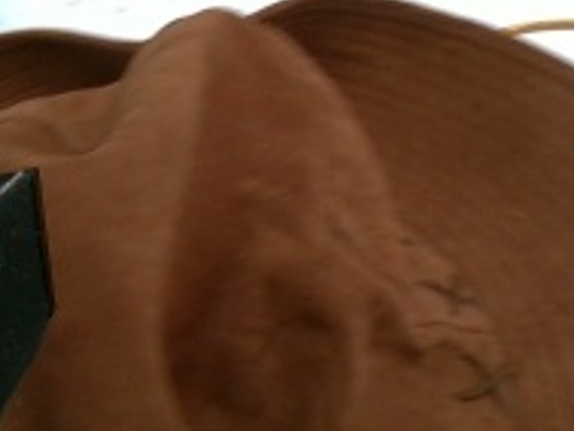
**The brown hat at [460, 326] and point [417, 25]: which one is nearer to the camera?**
It looks like the brown hat at [460, 326] is nearer.

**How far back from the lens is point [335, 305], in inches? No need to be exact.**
Roughly 6 in from the viewpoint.

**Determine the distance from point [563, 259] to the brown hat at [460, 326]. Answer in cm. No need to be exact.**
Best guess: 5 cm.

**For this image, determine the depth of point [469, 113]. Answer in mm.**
The depth is 257 mm.

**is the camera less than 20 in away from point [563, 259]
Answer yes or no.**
yes

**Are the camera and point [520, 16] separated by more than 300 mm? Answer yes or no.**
yes

